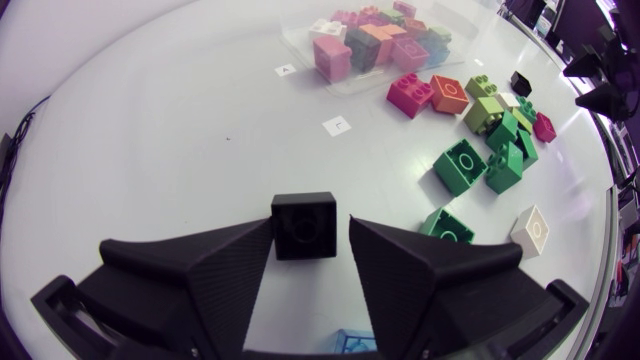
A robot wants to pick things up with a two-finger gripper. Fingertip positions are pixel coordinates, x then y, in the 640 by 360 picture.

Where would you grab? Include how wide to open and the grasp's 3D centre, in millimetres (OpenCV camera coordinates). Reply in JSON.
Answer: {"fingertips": [[434, 148], [473, 198]], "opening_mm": 51, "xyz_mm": [110, 7, 149]}

